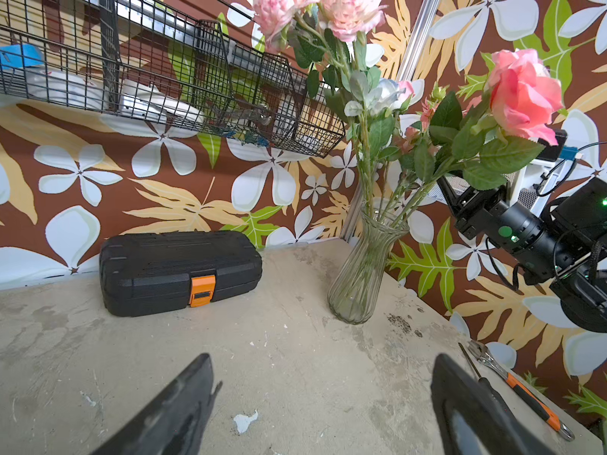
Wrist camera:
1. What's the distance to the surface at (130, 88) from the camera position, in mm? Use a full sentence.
From where the picture was taken, the surface at (130, 88) is about 298 mm away.
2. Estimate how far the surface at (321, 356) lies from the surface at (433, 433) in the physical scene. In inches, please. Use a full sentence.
A string stretched from the surface at (433, 433) to the surface at (321, 356) would measure 7.6 in.
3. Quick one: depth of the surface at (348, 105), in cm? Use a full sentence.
The surface at (348, 105) is at a depth of 32.7 cm.
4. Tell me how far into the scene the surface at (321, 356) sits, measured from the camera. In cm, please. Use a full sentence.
The distance from the camera to the surface at (321, 356) is 43.4 cm.
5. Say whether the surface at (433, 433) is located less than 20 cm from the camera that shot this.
no
